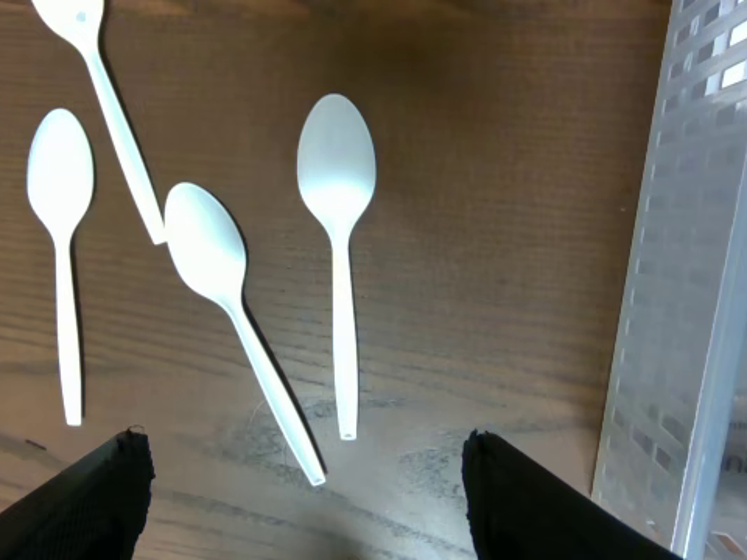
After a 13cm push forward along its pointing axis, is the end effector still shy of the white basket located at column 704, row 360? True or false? false
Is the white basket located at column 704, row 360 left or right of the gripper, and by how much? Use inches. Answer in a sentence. The left/right gap between the gripper fingers and the white basket located at column 704, row 360 measures 4.9in to the right.
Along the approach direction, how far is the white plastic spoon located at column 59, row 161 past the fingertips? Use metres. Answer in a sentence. Ignoring sideways offset, the white plastic spoon located at column 59, row 161 is ahead of the fingertips along the gripper's axis by 0.191m.
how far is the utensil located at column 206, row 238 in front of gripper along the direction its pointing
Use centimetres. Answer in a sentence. Moving straight along its axis, the tool tip reaches the level of the utensil located at column 206, row 238 after 16.7cm.
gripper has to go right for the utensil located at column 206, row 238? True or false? false
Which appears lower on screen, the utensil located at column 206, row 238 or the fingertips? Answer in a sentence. In the picture, the fingertips appear lower than the utensil located at column 206, row 238.
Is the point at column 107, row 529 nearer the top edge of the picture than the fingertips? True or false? False.
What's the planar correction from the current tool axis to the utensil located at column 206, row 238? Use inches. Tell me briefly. Go 1.9in to the left and 0.8in down.
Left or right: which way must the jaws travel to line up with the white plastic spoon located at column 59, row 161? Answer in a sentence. In this image, the white plastic spoon located at column 59, row 161 sits on the gripper's left.
